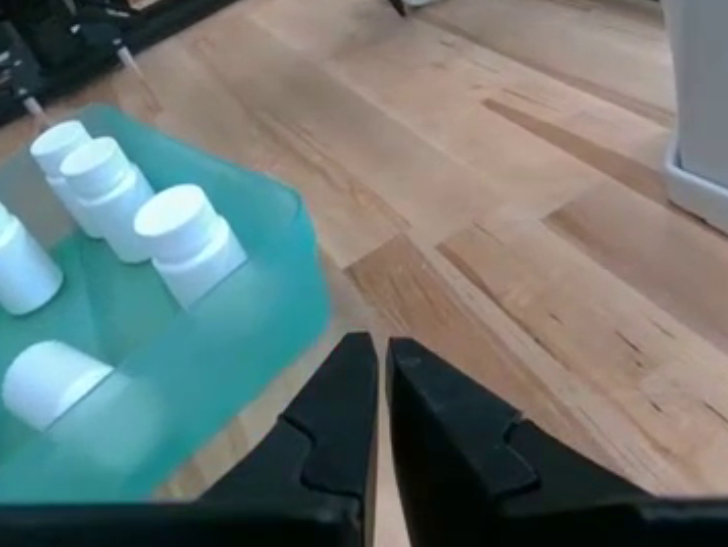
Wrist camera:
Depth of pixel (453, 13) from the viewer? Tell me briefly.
I'd say 512 mm.
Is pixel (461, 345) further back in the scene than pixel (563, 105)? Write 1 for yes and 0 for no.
0
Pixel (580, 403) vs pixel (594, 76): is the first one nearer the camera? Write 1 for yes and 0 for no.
1
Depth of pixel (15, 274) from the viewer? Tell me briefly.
Roughly 376 mm.
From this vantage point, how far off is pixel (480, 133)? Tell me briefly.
It's roughly 385 mm from the lens.
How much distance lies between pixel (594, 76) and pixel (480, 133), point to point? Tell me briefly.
Estimated: 77 mm.
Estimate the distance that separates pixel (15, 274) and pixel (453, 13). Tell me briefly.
About 370 mm.
